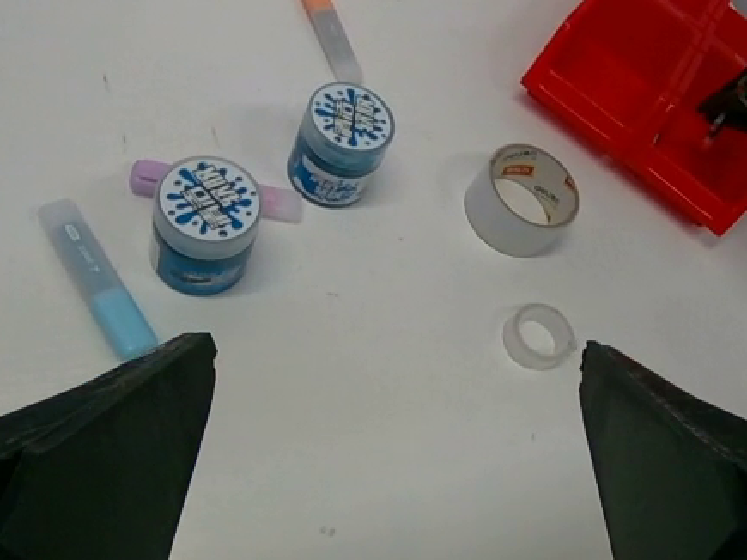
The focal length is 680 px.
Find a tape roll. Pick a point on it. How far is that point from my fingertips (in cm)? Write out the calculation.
Where the fingertips would meet: pixel (393, 353), depth ≈ 14.9 cm
Tape roll: pixel (517, 164), depth ≈ 58.0 cm
Ahead = object depth - fingertip depth = 58.0 - 14.9 = 43.1 cm
Right of the fingertips ≈ 9.0 cm
Down from the fingertips ≈ -11.4 cm
Distance = sqrt(ahead^2 + right^2 + down^2) = sqrt(43.1^2 + 9.0^2 + (-11.4)^2) = 45.5 cm
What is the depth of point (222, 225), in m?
0.399
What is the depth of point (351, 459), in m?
0.433
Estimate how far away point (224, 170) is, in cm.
41.6
